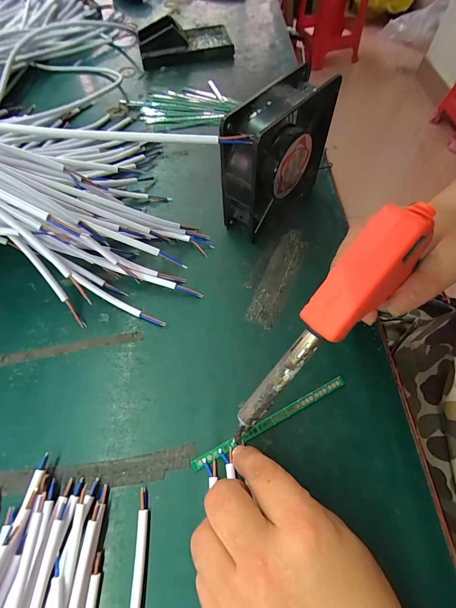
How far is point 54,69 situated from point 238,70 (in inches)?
12.52

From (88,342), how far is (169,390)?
89mm

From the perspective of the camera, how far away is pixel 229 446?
0.752 ft

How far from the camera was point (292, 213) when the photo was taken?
1.156 feet

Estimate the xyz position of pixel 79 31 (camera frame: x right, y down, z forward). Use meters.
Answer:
(-0.261, -0.479, 0.538)

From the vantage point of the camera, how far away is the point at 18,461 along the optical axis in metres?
0.23

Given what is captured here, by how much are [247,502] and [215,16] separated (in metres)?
0.83

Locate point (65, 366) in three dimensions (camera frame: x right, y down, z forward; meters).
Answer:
(-0.142, 0.054, 0.267)

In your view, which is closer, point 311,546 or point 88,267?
point 311,546

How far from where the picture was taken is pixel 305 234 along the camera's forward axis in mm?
333

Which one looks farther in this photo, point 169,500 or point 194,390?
point 194,390

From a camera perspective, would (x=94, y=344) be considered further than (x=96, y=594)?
Yes

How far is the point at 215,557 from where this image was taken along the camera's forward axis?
159mm

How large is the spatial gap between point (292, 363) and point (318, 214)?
0.708ft

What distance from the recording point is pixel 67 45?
20.77 inches

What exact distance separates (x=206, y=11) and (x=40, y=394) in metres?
0.75

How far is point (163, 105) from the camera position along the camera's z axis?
1.516 feet

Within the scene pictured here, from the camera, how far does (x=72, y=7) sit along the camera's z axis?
62.9 cm

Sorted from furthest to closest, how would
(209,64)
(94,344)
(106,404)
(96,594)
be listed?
(209,64), (94,344), (106,404), (96,594)

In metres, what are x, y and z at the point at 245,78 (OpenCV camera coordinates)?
(0.029, -0.371, 0.502)

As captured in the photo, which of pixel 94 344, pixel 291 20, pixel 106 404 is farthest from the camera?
pixel 291 20

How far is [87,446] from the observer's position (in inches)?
9.19

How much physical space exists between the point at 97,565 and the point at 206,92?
1.858 ft
